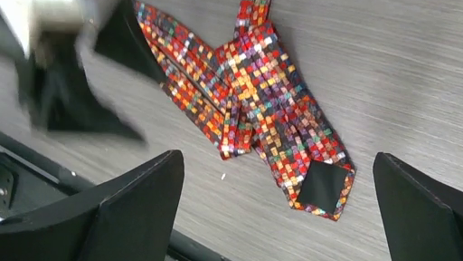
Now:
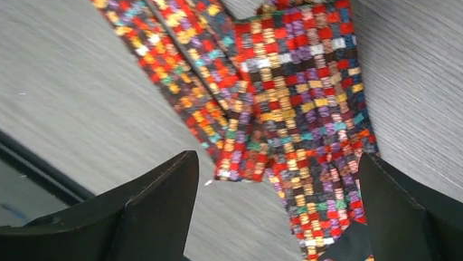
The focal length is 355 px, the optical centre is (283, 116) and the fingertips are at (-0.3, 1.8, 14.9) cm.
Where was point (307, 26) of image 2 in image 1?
[250, 37]
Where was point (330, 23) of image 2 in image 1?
[261, 31]
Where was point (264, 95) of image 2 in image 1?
[236, 82]
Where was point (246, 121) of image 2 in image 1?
[235, 112]
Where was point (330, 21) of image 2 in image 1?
[261, 30]
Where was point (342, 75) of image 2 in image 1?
[278, 61]
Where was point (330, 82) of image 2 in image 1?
[271, 66]
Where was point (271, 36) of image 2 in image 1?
[233, 47]
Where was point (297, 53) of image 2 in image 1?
[248, 51]
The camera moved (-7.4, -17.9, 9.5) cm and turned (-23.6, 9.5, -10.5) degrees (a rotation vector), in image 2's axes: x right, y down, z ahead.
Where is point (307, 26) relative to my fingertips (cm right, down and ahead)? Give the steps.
In image 1: (250, 37)
Lens distortion: small
With the camera's turn undone = (250, 37) rotated by (23.6, -9.5, 10.5) degrees = (209, -161)
Parallax in y = -161 − 26 = -187 px
Pixels from centre = -161 − 116 = -277 px
Depth = (focal length × move down − pixels from centre × move ahead) / parallax = (355 × (-17.9) − (-277) × 9.5) / (-187) = (-6354.5 − (-2631.5)) / (-187) = -3723 / (-187) = 19.9 cm
Right of the camera = (x − centre x) × depth / focal length = (307 − 283) × 19.9 / 355 = 1.3 cm
Down from the camera = (y − centre y) × depth / focal length = (26 − 116) × 19.9 / 355 = -5.0 cm
Offset = (right, down, depth) − fingertips = (1.3, -5.0, 19.9) − (-0.3, 1.8, 14.9) = (1.6, -6.8, 5.0) cm
Would the fingertips close on that exact spot? no
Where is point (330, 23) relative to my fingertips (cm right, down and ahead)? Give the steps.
In image 1: (261, 31)
Lens distortion: small
With the camera's turn undone = (261, 31) rotated by (23.6, -9.5, 10.5) degrees = (224, -166)
Parallax in y = -166 − 23 = -189 px
Pixels from centre = -166 − 116 = -282 px
Depth = (focal length × move down − pixels from centre × move ahead) / parallax = (355 × (-17.9) − (-282) × 9.5) / (-189) = (-6354.5 − (-2679)) / (-189) = -3675.5 / (-189) = 19.4 cm
Right of the camera = (x − centre x) × depth / focal length = (330 − 283) × 19.4 / 355 = 2.6 cm
Down from the camera = (y − centre y) × depth / focal length = (23 − 116) × 19.4 / 355 = -5.1 cm
Offset = (right, down, depth) − fingertips = (2.6, -5.1, 19.4) − (-0.3, 1.8, 14.9) = (2.9, -6.9, 4.5) cm
Would the fingertips close on that exact spot? no
